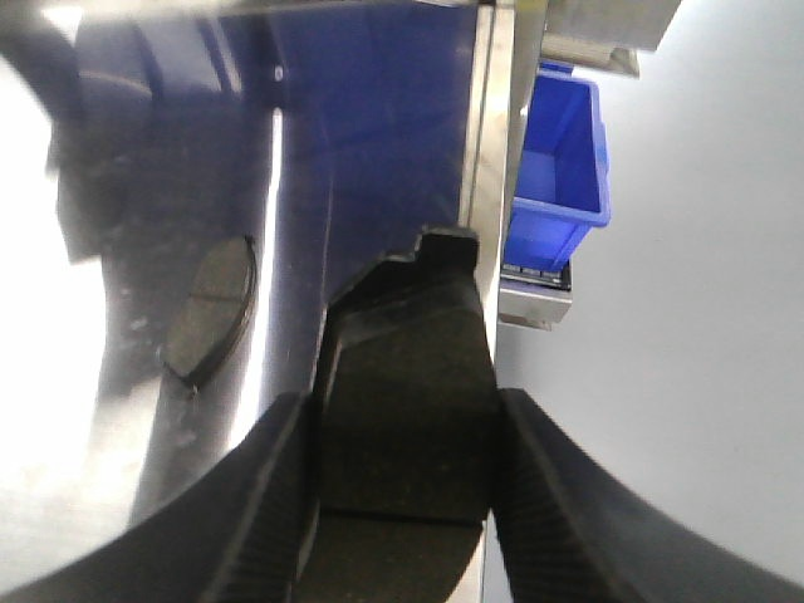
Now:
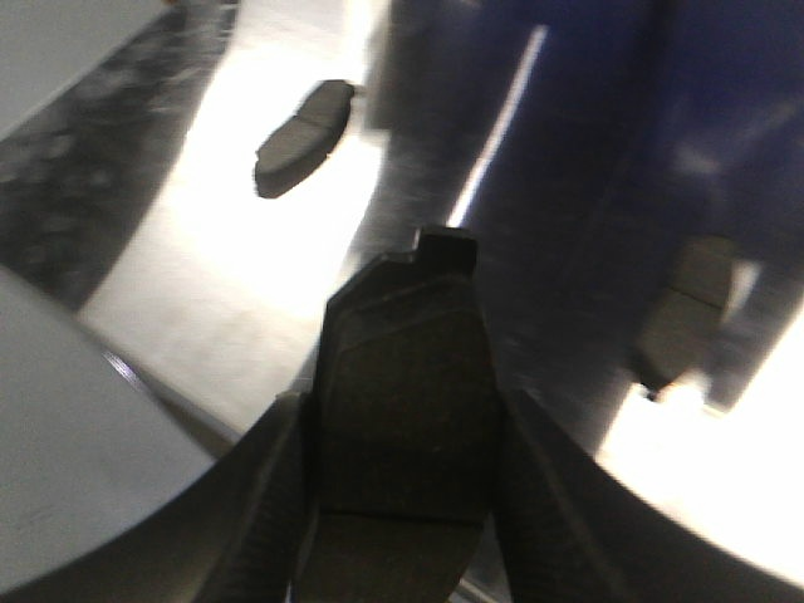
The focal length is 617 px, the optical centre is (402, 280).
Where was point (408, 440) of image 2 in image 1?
moved
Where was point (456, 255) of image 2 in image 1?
moved
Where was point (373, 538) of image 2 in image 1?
moved
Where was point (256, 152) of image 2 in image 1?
out of view
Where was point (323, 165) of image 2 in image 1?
out of view
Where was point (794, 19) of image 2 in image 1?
[344, 46]
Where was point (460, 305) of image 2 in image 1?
moved
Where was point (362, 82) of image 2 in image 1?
out of view
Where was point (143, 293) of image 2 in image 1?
out of view
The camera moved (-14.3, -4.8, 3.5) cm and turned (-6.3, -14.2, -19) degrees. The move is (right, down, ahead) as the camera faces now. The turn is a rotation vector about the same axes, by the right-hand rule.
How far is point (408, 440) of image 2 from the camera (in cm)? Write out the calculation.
Match in image 1: it moved, so can't triangulate
Depth by eye ≈ 10.6 cm
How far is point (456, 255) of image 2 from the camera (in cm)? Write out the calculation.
Match in image 1: it moved, so can't triangulate
Depth by eye ≈ 11.7 cm
